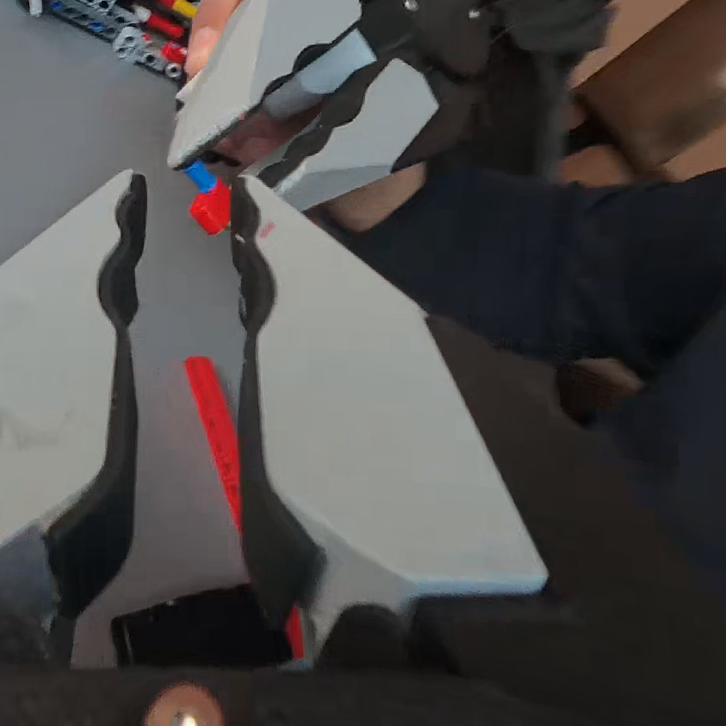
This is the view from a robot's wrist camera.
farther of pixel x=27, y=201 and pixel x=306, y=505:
pixel x=27, y=201
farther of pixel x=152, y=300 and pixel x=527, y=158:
pixel x=527, y=158
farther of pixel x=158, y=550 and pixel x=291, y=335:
pixel x=158, y=550
